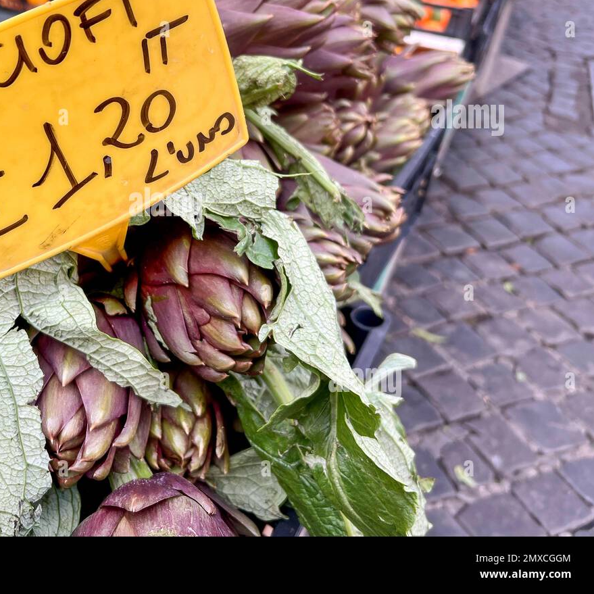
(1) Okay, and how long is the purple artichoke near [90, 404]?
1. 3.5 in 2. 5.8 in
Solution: 1
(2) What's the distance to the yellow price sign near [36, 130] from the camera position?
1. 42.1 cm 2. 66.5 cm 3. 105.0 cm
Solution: 1
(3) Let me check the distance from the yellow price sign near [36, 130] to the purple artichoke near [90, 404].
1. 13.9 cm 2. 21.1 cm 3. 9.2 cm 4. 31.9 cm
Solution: 1
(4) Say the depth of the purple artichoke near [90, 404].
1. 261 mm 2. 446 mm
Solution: 2
